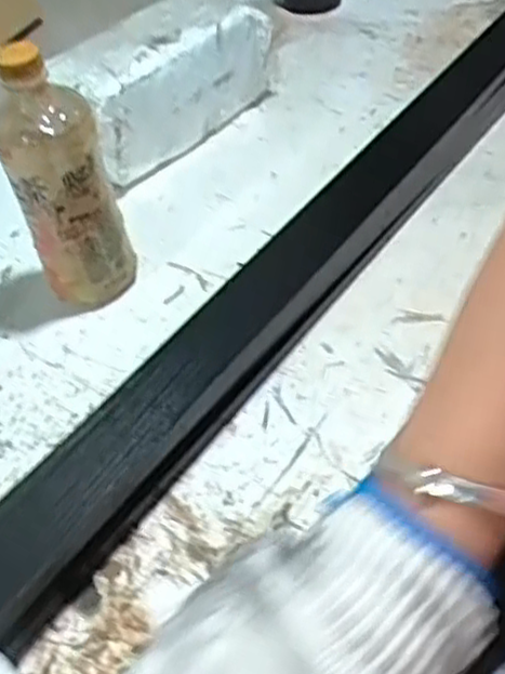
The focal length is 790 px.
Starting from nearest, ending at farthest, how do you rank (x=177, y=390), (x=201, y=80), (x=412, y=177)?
(x=177, y=390) → (x=412, y=177) → (x=201, y=80)

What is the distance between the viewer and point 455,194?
28.25 inches

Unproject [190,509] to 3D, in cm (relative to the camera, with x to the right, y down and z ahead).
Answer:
(-3.9, 10.8, 49.6)

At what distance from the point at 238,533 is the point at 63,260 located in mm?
269

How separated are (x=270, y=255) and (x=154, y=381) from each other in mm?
239

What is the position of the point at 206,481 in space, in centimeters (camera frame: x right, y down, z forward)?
(-3.0, 9.4, 50.9)

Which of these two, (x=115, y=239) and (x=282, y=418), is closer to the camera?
(x=282, y=418)

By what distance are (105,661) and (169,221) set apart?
1.399 feet

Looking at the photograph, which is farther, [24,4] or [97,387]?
[24,4]

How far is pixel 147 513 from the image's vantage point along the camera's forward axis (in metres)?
0.498

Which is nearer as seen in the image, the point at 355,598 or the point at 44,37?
the point at 355,598

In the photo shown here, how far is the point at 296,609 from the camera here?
0.248 metres

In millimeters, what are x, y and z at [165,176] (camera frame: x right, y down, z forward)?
(-86, -160, 798)

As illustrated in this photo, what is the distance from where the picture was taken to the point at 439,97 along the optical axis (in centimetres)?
77.8

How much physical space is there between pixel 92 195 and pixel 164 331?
4.59 inches

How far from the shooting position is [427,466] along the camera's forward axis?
263 mm

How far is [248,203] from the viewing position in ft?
2.449

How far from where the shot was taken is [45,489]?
19.32 inches

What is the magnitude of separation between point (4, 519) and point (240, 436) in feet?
0.518

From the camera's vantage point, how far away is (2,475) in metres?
0.536

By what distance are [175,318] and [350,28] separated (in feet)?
1.929

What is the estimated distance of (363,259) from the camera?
0.661 metres

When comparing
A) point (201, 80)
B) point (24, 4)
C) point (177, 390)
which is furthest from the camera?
point (24, 4)
